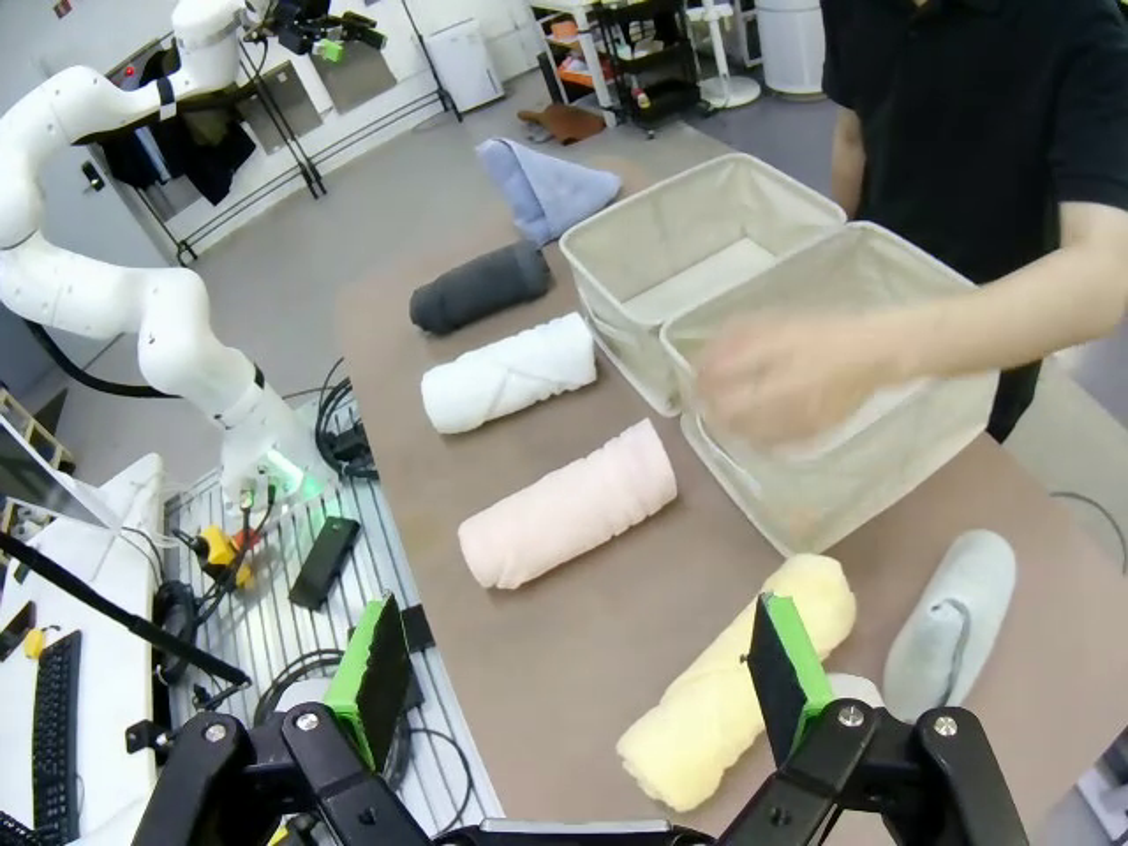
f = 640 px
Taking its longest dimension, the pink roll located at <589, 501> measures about 208 millimetres.
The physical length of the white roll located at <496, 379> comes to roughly 209 millimetres.
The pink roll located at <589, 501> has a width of 80 millimetres.
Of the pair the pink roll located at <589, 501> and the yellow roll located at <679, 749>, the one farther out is the pink roll.
